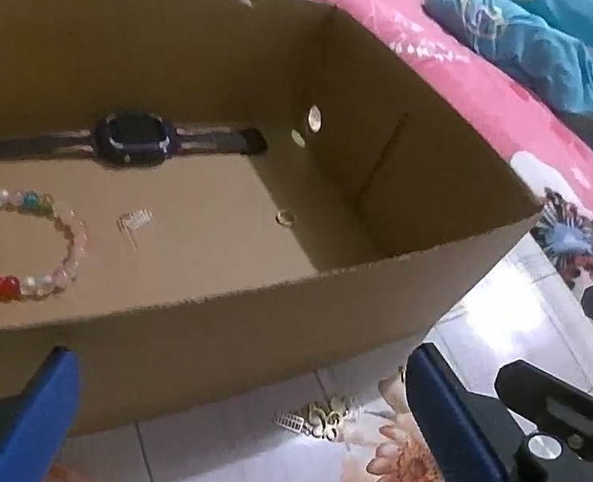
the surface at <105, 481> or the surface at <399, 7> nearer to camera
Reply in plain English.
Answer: Should be the surface at <105, 481>.
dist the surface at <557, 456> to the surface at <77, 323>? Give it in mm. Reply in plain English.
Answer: Straight line: 107 mm.
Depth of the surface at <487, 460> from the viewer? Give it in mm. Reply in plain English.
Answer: The depth is 76 mm.
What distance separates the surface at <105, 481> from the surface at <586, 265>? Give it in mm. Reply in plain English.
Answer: Looks like 413 mm.
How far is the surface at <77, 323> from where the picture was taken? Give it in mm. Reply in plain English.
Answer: Maybe 105 mm.
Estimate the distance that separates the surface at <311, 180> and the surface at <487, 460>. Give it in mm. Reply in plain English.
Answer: Just about 293 mm.
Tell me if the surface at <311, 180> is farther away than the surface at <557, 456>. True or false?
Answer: True
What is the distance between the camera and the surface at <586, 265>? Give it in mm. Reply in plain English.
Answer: I'd say 384 mm.
